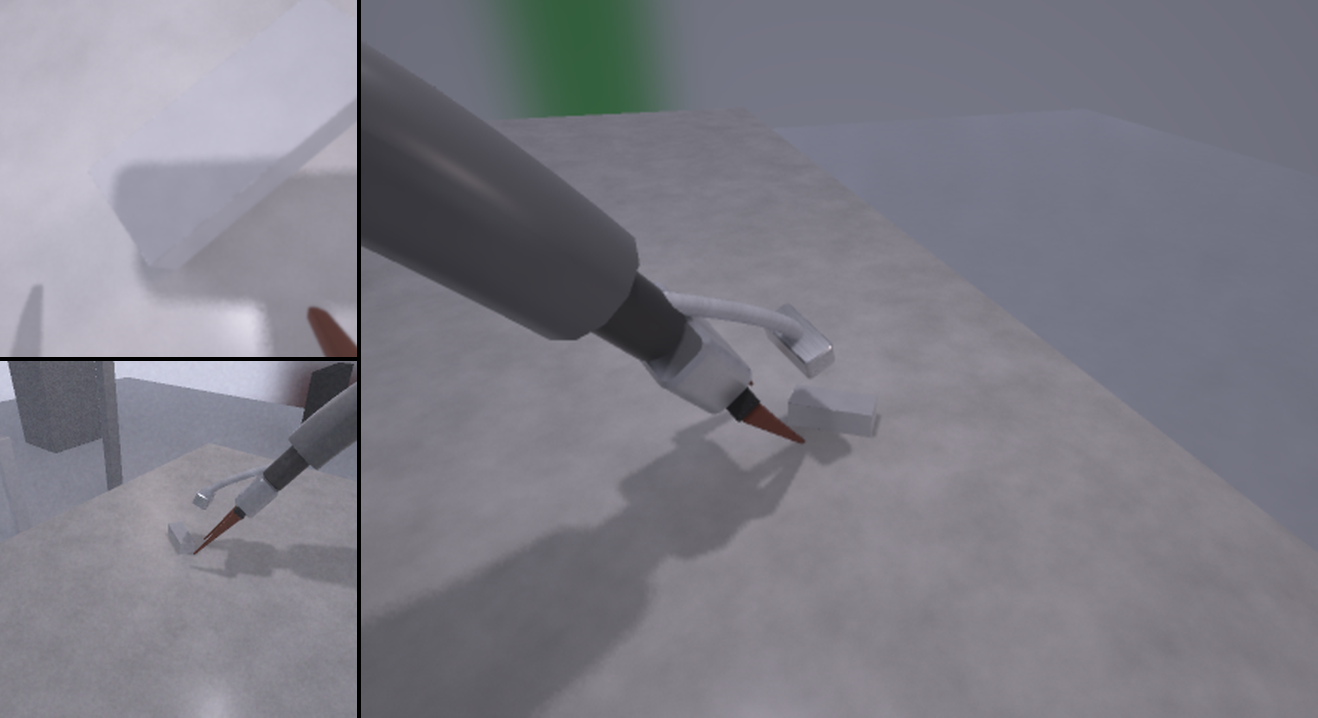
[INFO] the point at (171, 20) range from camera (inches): 4.9
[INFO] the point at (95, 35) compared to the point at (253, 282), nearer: point at (253, 282)
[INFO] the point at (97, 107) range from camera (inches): 4.8
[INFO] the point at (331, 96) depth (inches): 2.9
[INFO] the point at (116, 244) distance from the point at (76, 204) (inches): 0.9
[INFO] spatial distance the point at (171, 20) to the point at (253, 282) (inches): 4.1
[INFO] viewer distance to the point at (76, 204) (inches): 4.4
